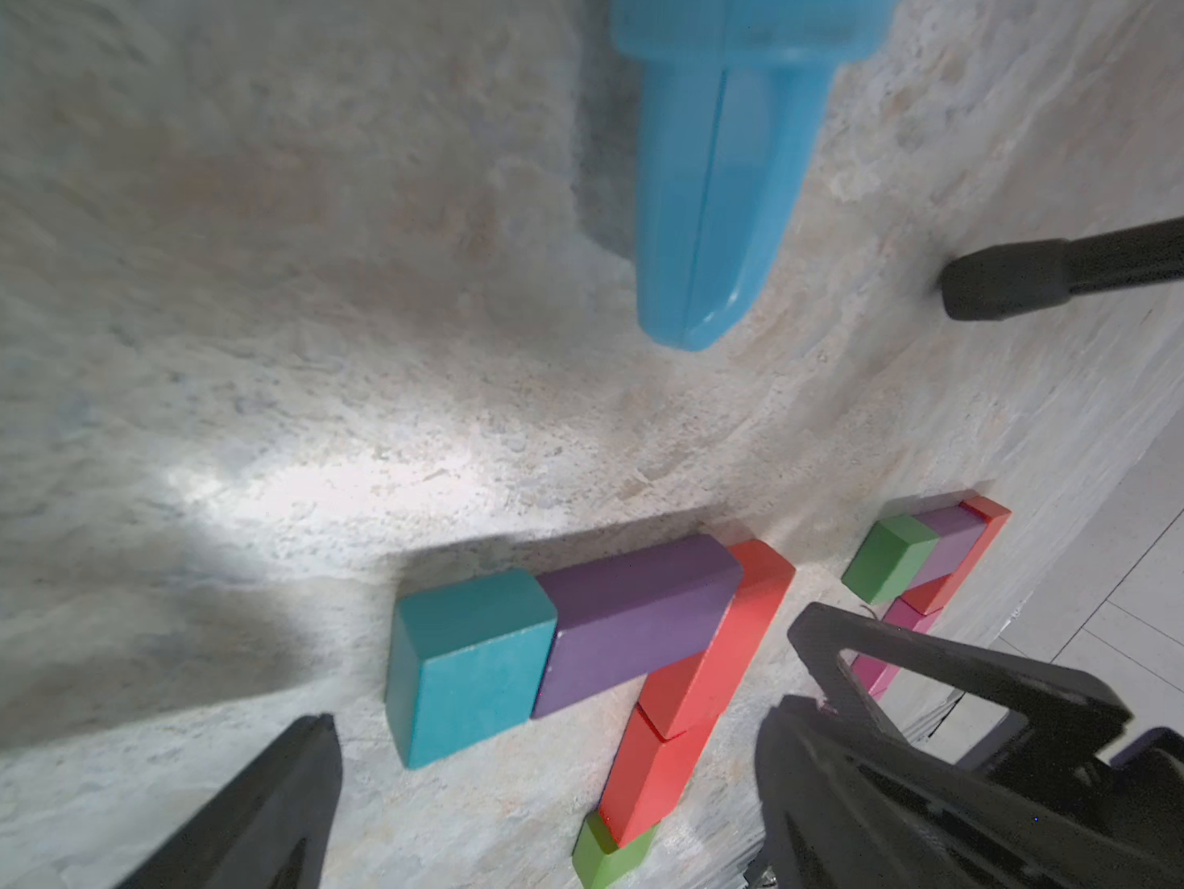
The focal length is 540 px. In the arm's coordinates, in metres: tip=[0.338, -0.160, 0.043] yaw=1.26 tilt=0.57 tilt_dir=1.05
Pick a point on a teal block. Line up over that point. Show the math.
Teal block: at (468, 659)
Going straight down, the gripper lands at: (514, 668)
Gap right in the picture ≈ -0.008 m
Gap up in the picture ≈ 0.010 m
Picture right, in the arm's axes = (cos(yaw), sin(yaw)) = (cos(1.26), sin(1.26)) = (0.306, 0.952)
Picture up, in the arm's axes = (-sin(yaw), cos(yaw)) = (-0.952, 0.306)
Move = gap right × picture right + gap up × picture up = -0.008 × (0.306, 0.952) + 0.010 × (-0.952, 0.306) = (-0.012, -0.005) m
Goal = tip + move = (0.338, -0.160) + (-0.012, -0.005) = (0.326, -0.165) m
Distance to move = √((-0.012)² + (-0.005)²) = 0.013 m
Lined up before the move (within 0.02 m)? 0.013 < 0.02, so yes
